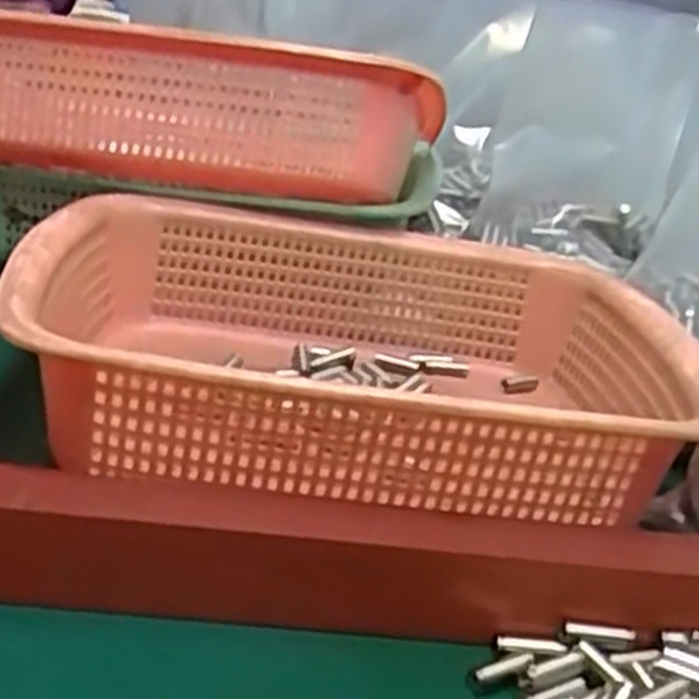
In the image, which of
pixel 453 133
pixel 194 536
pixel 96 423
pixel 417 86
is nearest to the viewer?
pixel 194 536

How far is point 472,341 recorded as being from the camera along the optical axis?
0.56 m

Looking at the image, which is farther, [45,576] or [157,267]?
[157,267]

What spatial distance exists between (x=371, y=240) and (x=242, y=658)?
10.55 inches

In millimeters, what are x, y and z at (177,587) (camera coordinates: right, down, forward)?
(-58, 80, 327)

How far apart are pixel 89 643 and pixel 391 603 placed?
0.10 m

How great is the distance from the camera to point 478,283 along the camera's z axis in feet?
1.77

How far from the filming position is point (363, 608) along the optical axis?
1.101ft

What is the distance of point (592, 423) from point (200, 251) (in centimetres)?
25.5

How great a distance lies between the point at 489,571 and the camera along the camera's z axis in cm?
33.5

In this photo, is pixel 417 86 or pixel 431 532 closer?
pixel 431 532

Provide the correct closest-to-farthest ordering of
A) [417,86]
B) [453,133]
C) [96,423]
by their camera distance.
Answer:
1. [96,423]
2. [417,86]
3. [453,133]

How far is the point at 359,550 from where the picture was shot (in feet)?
1.07

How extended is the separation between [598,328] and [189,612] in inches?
10.77

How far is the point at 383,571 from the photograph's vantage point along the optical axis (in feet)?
1.08

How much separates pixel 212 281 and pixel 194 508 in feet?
0.74

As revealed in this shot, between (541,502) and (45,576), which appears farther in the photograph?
(541,502)

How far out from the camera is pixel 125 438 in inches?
13.98

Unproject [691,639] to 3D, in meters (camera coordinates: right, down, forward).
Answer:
(0.118, 0.100, 0.341)

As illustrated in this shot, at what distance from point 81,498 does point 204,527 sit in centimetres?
4.1

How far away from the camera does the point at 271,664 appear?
33.4 centimetres

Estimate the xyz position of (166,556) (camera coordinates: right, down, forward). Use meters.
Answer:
(-0.061, 0.068, 0.321)

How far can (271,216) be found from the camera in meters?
0.53
